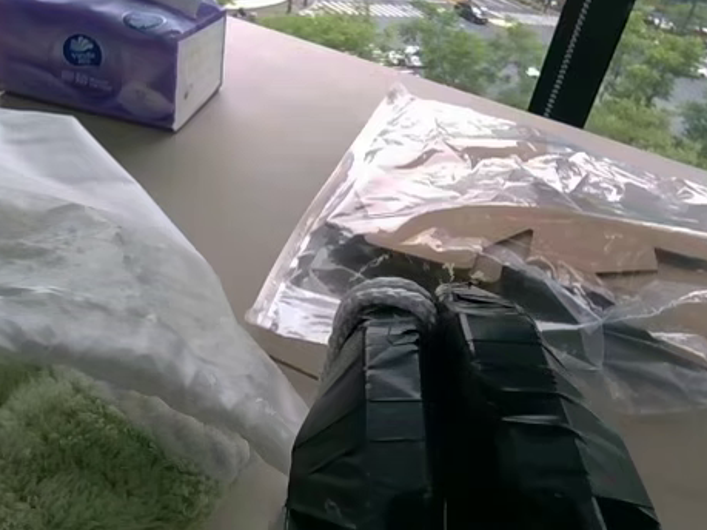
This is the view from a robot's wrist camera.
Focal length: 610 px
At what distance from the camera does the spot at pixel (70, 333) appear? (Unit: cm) 11.5 centimeters.
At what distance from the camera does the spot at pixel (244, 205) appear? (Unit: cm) 32.4 centimeters.
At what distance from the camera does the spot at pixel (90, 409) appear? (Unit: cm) 13.8 centimeters.
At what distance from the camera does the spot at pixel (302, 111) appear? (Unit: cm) 42.8 centimeters.
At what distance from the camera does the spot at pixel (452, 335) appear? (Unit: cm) 8.0 centimeters.
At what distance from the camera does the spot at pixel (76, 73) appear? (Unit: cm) 35.9 centimeters.
